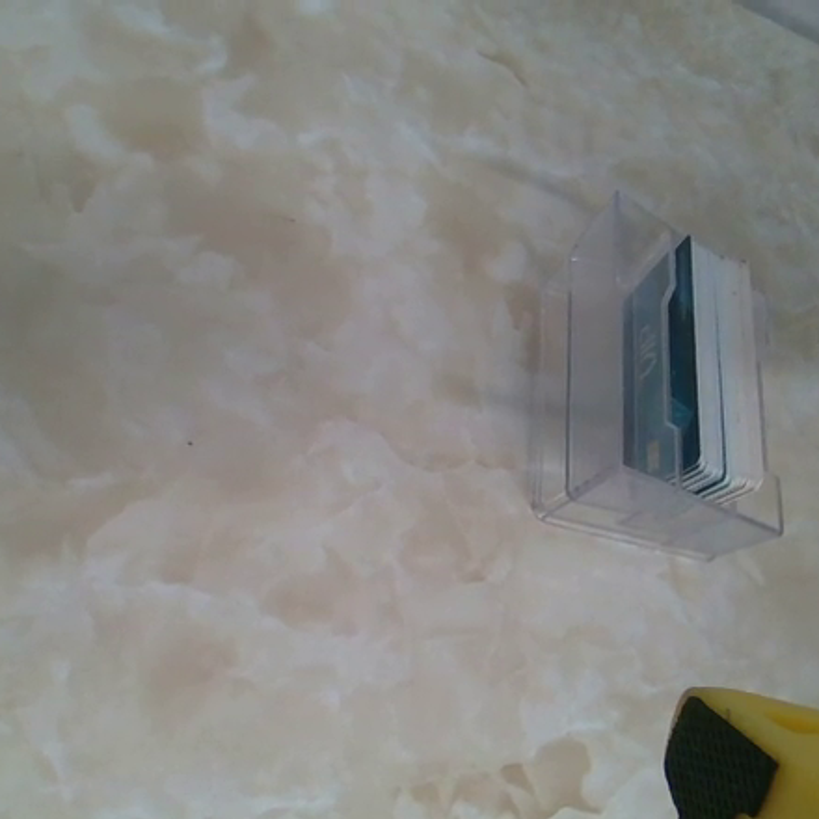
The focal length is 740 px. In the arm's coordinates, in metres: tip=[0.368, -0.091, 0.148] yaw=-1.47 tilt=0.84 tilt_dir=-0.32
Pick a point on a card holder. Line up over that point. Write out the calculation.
Card holder: at (585, 469)
Spot straight below the gripper: (115, 693)
Error right in the image ~ 0.161 m
Error up in the image ~ 0.078 m
Image right, in the arm's axes = (cos(yaw), sin(yaw)) = (cos(-1.47), sin(-1.47)) = (0.101, -0.995)
Image up, in the arm's axes = (-sin(yaw), cos(yaw)) = (0.995, 0.101)
Move = error right * image right + error up * image up = 0.161 * (0.101, -0.995) + 0.078 * (0.995, 0.101) = (0.094, -0.152) m
Goal = tip + move = (0.368, -0.091) + (0.094, -0.152) = (0.462, -0.243) m
Length of the move = sqrt(0.094**2 + (-0.152)**2) = 0.179 m
Already lined up (within 0.02 m)? 0.179 >= 0.02, so no
